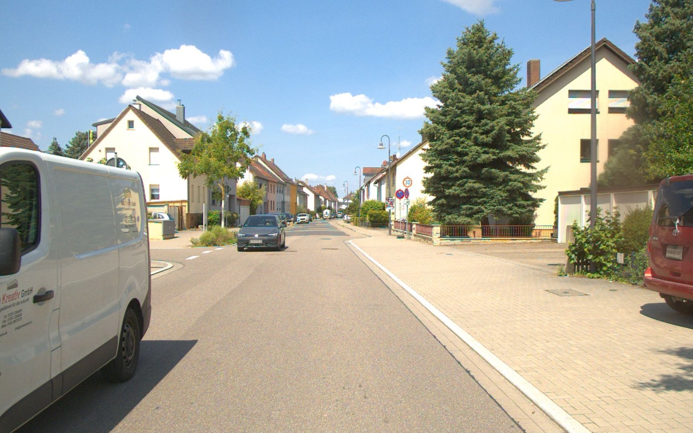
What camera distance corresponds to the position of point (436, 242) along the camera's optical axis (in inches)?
1192

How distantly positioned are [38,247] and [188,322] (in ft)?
18.4

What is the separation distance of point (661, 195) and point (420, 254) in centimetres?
1524

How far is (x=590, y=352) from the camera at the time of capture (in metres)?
6.84

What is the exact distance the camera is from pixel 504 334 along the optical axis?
313 inches

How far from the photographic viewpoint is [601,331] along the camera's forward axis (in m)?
7.95

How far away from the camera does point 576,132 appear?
120 ft

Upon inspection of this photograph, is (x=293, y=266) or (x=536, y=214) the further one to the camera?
(x=536, y=214)

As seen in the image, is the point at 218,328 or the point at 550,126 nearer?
the point at 218,328

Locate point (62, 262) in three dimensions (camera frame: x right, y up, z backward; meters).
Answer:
(-1.93, -0.30, -4.29)

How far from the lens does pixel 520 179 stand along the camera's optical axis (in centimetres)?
3065

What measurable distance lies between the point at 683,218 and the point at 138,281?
22.5 ft

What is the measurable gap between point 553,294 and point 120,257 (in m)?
8.44

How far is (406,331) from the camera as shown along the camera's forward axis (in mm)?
8364

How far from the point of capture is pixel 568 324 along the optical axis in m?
8.49

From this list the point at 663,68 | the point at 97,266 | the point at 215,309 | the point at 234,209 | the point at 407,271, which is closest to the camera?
the point at 97,266

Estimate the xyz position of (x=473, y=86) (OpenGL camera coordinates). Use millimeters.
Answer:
(6338, 6195, -31091)

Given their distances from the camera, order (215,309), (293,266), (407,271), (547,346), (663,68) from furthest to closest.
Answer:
(663,68) > (293,266) > (407,271) > (215,309) > (547,346)

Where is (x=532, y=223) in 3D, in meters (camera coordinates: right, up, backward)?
(11.00, -0.39, -36.66)

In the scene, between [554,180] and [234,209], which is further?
[234,209]

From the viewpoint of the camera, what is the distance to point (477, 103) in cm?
3083

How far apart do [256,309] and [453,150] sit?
22.4m

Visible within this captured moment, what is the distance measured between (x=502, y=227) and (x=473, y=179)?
7026mm
